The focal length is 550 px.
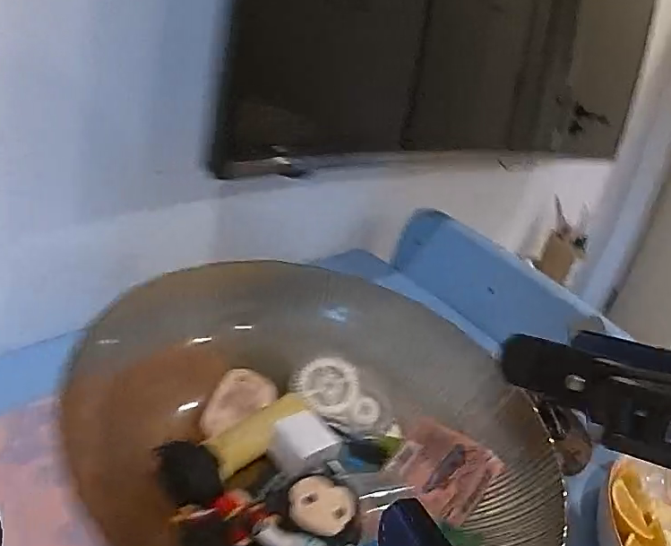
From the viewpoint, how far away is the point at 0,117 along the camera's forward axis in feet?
0.833

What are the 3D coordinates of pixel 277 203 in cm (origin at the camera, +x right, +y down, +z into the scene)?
(-4.9, -6.0, 47.5)

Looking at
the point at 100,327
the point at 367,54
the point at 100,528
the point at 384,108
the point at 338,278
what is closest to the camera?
the point at 100,528

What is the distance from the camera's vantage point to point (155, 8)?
29.6 cm

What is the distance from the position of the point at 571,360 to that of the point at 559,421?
295 millimetres

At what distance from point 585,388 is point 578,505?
0.885 ft

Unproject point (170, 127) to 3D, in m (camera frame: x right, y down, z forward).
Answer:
(-0.105, -0.100, 0.350)

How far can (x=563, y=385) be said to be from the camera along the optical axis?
0.592ft

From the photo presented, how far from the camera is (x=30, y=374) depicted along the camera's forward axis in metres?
0.319

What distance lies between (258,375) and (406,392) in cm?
9.8

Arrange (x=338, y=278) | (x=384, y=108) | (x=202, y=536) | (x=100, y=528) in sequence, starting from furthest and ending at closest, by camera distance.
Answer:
(x=338, y=278), (x=384, y=108), (x=202, y=536), (x=100, y=528)

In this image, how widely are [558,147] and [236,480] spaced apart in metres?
0.574

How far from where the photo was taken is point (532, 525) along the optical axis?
258 millimetres

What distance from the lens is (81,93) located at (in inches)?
11.29

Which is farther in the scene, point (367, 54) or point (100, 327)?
point (367, 54)

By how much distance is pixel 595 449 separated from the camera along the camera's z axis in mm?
439

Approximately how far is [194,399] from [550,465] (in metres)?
0.213

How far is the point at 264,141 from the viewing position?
27.7 cm

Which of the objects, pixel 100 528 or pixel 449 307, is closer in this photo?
pixel 100 528

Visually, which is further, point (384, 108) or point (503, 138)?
point (503, 138)

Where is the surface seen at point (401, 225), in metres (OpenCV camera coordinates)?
(0.082, -0.058, 0.671)

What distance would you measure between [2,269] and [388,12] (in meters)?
0.283

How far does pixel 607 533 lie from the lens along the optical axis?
0.317 meters
